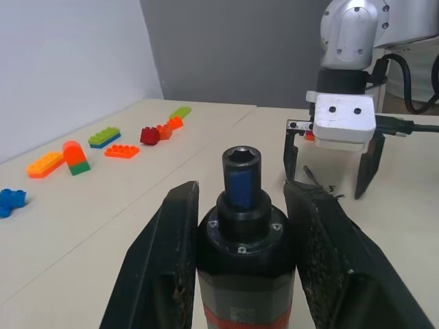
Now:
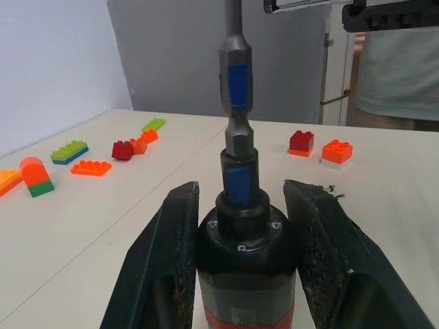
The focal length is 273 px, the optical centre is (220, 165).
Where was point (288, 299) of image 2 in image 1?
on the gripper
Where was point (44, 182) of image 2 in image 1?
[81, 163]
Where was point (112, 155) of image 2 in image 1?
[141, 140]
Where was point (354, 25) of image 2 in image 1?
moved
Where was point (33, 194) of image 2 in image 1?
[72, 172]
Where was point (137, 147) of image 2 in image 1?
[163, 133]
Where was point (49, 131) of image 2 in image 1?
[88, 119]
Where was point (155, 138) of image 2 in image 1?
[180, 125]
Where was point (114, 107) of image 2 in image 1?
[145, 96]
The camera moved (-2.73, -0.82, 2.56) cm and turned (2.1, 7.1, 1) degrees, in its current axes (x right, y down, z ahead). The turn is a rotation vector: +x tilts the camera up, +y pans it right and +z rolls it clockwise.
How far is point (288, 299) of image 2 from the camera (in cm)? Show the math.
Same point in image 1: it moves with the camera, so can't triangulate
Depth by eye ≈ 8.2 cm
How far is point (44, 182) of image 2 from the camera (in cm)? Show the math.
Same point in image 1: (81, 163)
Lens distortion: small
Without the rotation = (81, 163) rotated by (-2.1, -7.1, -1) degrees = (35, 176)
Shift in x = 35 - 44 = -9 px, too small to triangulate
Depth by eye ≈ 38.2 cm
